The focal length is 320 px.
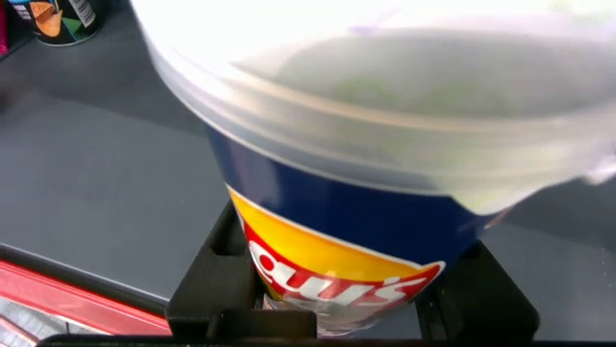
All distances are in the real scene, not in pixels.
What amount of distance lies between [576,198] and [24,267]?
43.1cm

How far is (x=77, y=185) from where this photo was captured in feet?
0.817

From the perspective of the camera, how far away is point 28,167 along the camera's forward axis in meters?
0.256

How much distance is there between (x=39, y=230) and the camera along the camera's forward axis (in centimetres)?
22.5

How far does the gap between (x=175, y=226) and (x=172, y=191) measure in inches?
1.24

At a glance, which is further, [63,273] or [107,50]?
[107,50]

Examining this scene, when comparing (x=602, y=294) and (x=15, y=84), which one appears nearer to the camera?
(x=602, y=294)

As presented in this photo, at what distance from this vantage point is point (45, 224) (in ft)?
0.749

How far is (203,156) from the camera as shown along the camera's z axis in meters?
0.273

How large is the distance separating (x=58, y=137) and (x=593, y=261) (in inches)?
17.63

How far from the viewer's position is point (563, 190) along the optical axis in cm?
28.0

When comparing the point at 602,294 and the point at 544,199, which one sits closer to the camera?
the point at 602,294

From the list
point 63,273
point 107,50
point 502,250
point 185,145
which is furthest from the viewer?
point 107,50

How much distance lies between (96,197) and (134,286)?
83mm

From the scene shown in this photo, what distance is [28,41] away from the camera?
13.48 inches

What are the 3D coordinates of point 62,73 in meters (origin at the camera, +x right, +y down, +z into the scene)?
(-0.250, -0.102, 0.321)

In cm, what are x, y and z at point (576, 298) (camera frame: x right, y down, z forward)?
(19.0, 8.8, 22.7)

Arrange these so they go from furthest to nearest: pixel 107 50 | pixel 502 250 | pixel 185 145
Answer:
pixel 107 50 > pixel 185 145 > pixel 502 250

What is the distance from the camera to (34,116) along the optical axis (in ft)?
0.942

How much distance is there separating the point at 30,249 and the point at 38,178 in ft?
0.205

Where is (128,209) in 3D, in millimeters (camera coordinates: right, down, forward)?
(-136, 27, 240)

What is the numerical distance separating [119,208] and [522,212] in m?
0.322

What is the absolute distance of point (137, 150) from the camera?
273mm
